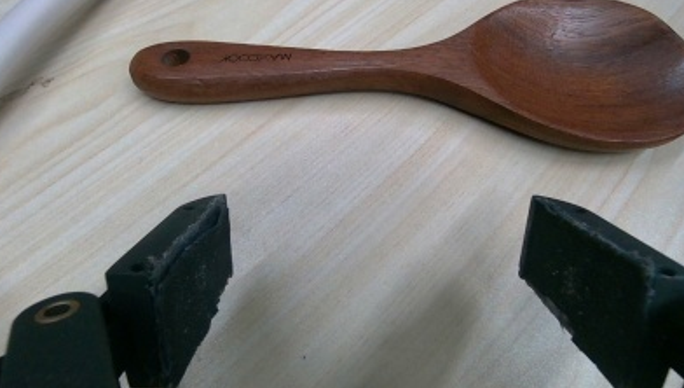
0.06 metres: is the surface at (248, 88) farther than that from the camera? yes
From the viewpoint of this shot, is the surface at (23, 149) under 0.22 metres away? yes
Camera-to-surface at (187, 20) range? 0.164 metres
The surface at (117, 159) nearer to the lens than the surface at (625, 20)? yes
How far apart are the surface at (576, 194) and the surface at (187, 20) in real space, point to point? 0.172 metres
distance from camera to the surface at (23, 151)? 0.134 metres
